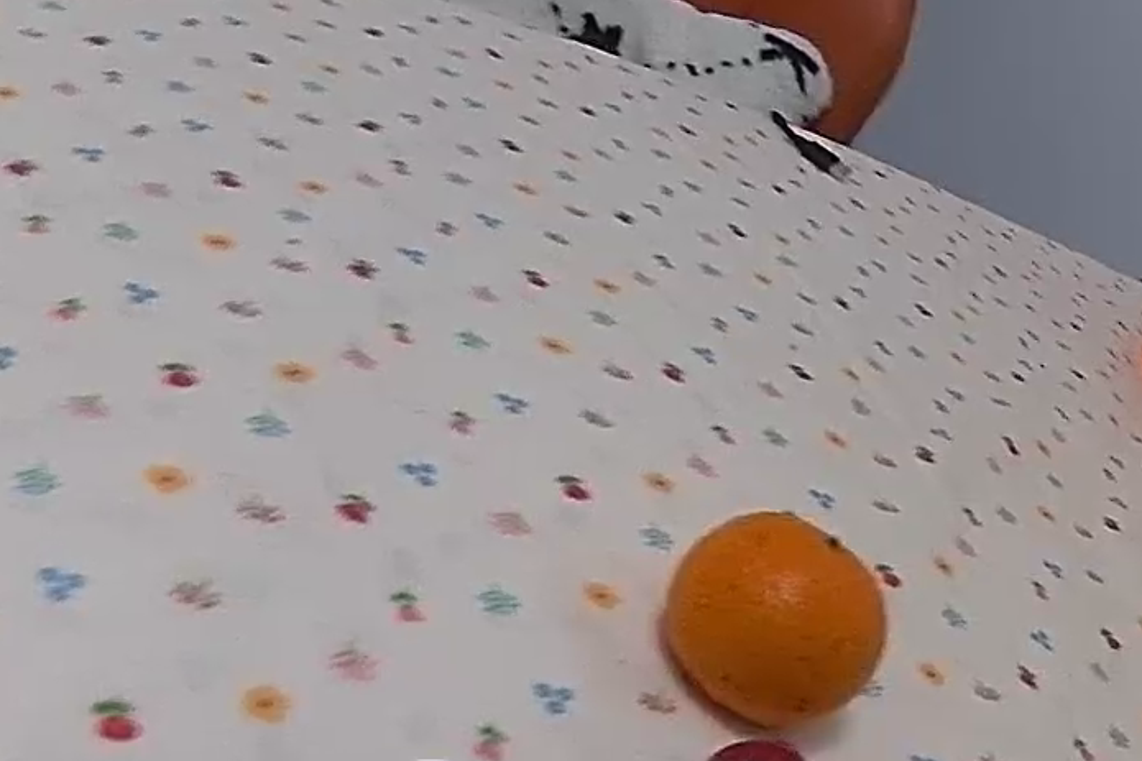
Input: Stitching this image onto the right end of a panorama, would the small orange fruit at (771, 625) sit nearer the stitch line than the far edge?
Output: No.
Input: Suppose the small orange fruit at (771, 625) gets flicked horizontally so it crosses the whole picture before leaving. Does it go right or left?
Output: Left.
